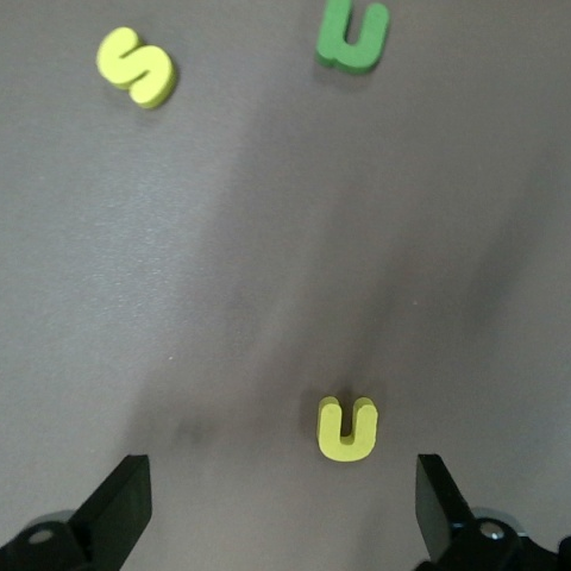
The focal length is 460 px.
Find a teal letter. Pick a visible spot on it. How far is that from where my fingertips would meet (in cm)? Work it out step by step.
Where the fingertips would meet: pixel (283, 465), depth ≈ 16.4 cm
Teal letter: pixel (358, 58), depth ≈ 16.6 cm
Forward = object depth - fingertip depth = 16.6 - 16.4 = 0.2 cm
Right of the fingertips ≈ 2.7 cm
Down from the fingertips ≈ -14.6 cm
Straight-line distance = sqrt(forward^2 + right^2 + down^2) = sqrt(0.2^2 + 2.7^2 + (-14.6)^2) = 14.8 cm
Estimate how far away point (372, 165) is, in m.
0.178
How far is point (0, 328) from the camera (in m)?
0.169
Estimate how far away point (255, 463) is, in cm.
18.5
